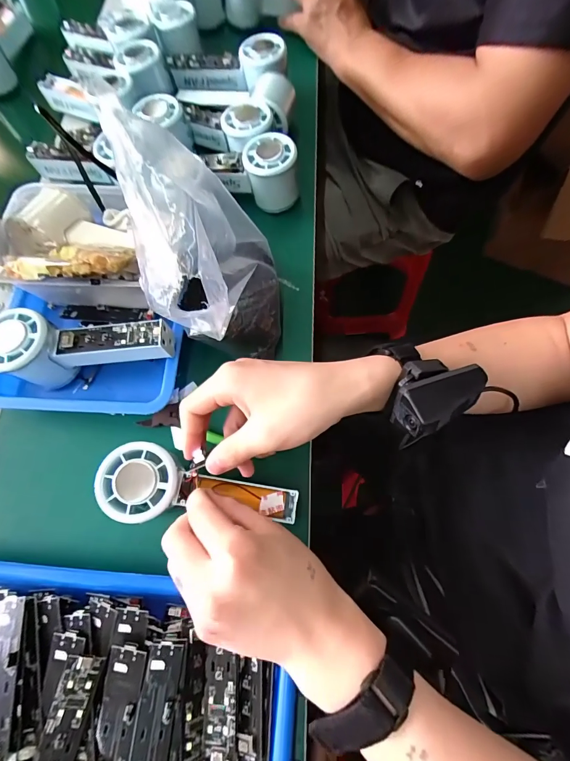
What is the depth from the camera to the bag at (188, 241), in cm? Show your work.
Edges: (99, 94), (272, 357)
Physical span across the view ≈ 25.1 cm
Span in pixels = √((272 - 99)² + (357 - 94)²) = 315 px
Focal length ≈ 350 px
Distance from the camera = focal length × physical span / span in pixels = 350 × 25.1 / 315 = 27.9 cm
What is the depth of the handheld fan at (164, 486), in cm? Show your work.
Edges: (93, 492), (297, 492)
Physical span across the view ≈ 16.1 cm
Span in pixels = 297 - 93 = 204 px
Distance from the camera = focal length × physical span / span in pixels = 350 × 16.1 / 204 = 27.6 cm
